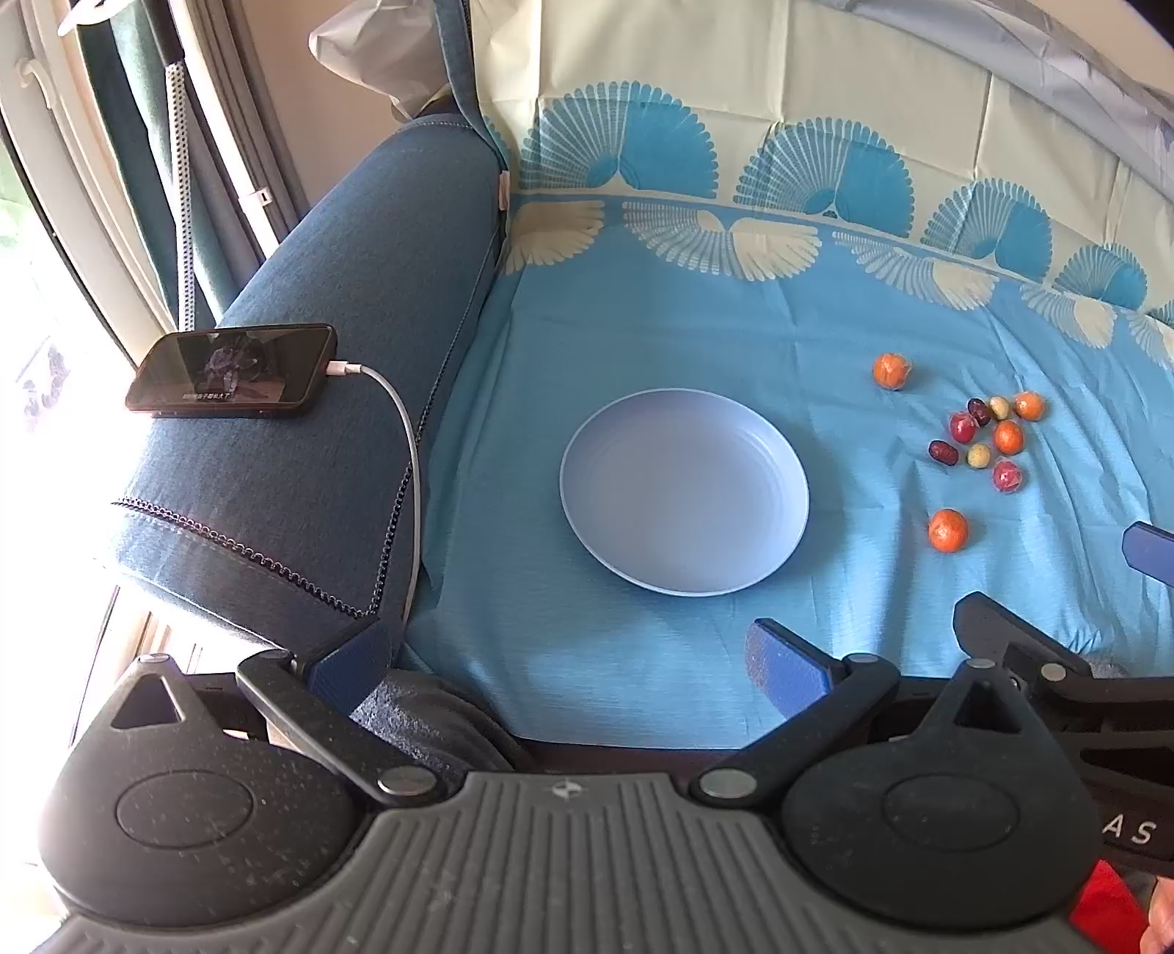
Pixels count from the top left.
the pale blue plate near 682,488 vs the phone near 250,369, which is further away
The pale blue plate
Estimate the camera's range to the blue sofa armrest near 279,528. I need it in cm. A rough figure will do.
Roughly 28 centimeters
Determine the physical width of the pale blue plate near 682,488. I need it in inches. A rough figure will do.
Roughly 8 inches
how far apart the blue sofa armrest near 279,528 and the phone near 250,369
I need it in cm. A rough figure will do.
Roughly 11 centimeters
